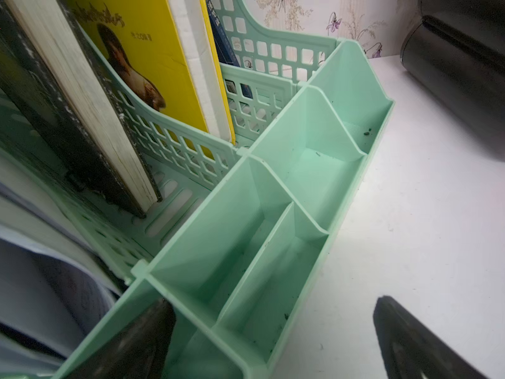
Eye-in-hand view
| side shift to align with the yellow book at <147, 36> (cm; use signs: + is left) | 10.1 |
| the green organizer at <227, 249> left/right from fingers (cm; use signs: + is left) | 3.4 |
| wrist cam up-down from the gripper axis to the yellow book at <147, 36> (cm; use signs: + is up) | 11.2 |
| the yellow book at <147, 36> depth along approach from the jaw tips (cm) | 13.9 |
